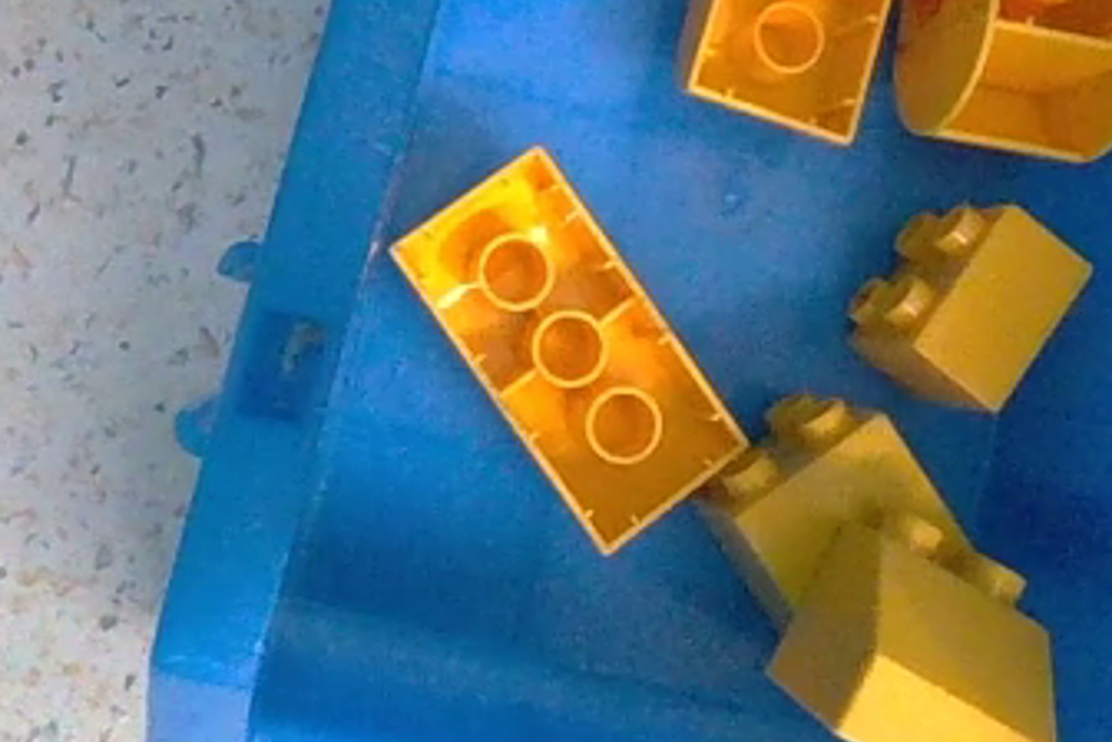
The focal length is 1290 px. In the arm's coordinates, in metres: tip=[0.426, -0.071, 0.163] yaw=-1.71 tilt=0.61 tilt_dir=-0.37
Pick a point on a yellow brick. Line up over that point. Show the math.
Yellow brick: at (915, 664)
Going straight down, the gripper lands at: (409, 488)
Offset right in the image ≈ 0.068 m
Offset up in the image ≈ -0.020 m
Image right, in the arm's axes = (cos(yaw), sin(yaw)) = (cos(-1.71), sin(-1.71)) = (-0.139, -0.990)
Image up, in the arm's axes = (-sin(yaw), cos(yaw)) = (0.990, -0.139)
Move = offset right × image right + offset up × image up = 0.068 × (-0.139, -0.990) + (-0.020) × (0.990, -0.139) = (-0.029, -0.065) m
Goal = tip + move = (0.426, -0.071) + (-0.029, -0.065) = (0.397, -0.136) m
Length of the move = √((-0.029)² + (-0.065)²) = 0.071 m
Lined up to begin with (within 0.02 m)? 0.071 ≥ 0.02, so no
